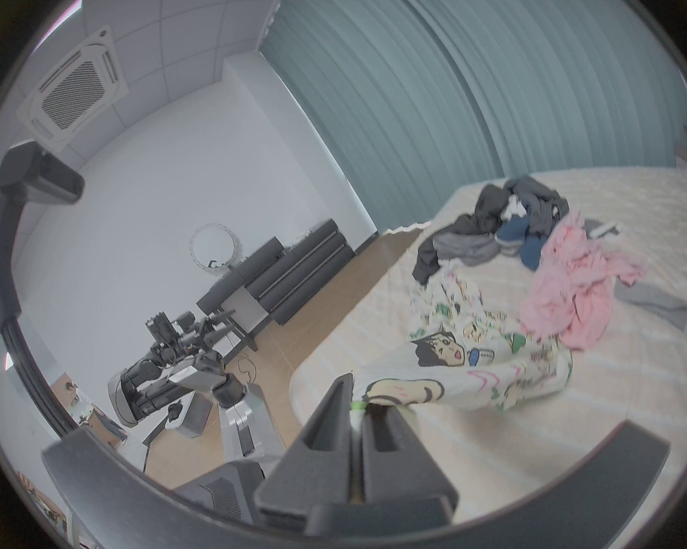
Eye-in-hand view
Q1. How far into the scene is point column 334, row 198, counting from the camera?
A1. 2.15 m

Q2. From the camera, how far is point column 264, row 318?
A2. 2.16 m

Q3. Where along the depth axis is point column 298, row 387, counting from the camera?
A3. 0.55 m

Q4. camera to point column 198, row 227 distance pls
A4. 1.75 m

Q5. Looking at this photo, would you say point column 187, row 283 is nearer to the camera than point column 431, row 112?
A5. no

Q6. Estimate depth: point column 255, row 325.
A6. 2.12 m

